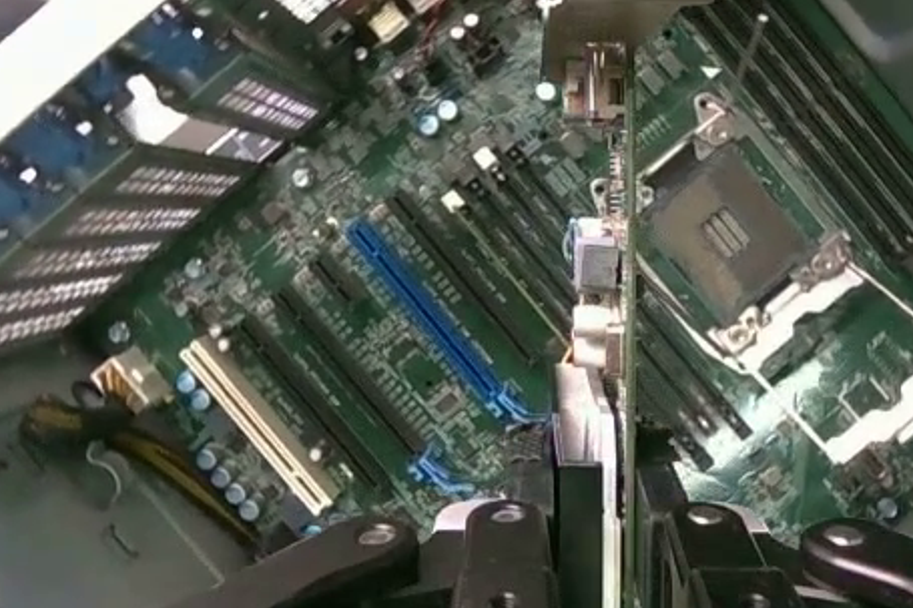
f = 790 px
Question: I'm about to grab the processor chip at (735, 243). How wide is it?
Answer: ~1.9 inches

